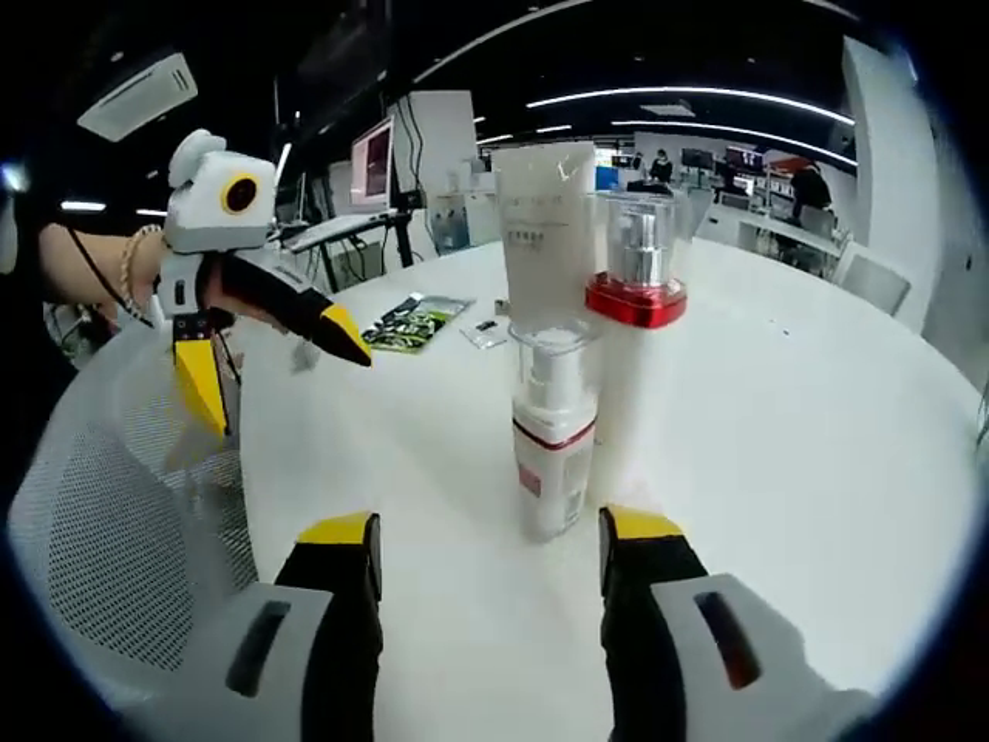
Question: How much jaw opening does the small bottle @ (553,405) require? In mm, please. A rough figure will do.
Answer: 32

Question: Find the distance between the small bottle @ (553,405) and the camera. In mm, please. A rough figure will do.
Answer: 114

